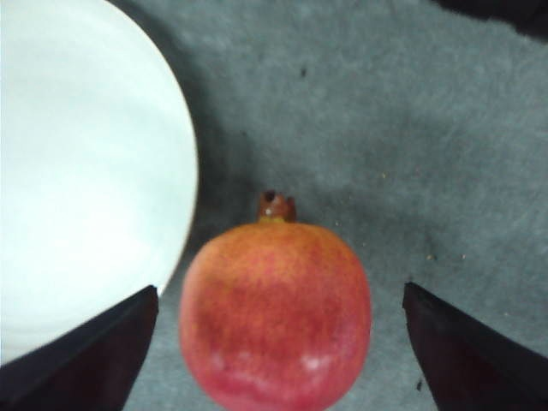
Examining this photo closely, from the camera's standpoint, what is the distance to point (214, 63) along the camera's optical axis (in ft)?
0.67

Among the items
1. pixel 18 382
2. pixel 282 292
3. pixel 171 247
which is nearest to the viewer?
pixel 18 382

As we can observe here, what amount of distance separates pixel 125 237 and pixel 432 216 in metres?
0.16

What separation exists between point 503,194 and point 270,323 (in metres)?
0.14

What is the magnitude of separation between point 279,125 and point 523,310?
0.488 ft

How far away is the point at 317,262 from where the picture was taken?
13.4 cm

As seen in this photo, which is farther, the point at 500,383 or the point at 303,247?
the point at 303,247

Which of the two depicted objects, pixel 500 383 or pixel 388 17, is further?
pixel 388 17

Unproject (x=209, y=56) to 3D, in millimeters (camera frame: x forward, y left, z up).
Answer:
(205, 38, 78)

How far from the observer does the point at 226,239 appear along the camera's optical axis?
0.14 m

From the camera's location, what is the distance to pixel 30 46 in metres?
0.21

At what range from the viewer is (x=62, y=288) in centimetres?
20.8

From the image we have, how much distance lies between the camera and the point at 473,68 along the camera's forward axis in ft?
0.63

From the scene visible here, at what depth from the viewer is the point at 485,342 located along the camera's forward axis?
0.287 ft

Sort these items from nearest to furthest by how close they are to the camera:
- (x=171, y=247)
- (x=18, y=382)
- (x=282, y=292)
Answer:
(x=18, y=382) → (x=282, y=292) → (x=171, y=247)

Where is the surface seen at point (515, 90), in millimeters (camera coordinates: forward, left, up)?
(189, -114, 55)

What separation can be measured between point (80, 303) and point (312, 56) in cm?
17.7

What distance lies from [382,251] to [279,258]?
7.9cm

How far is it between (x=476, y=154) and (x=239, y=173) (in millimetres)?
118

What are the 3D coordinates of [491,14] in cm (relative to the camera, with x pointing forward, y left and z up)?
(18.7, -10.1, 9.1)

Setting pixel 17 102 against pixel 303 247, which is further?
pixel 17 102

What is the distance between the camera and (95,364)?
88mm

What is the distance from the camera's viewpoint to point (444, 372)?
0.10 metres
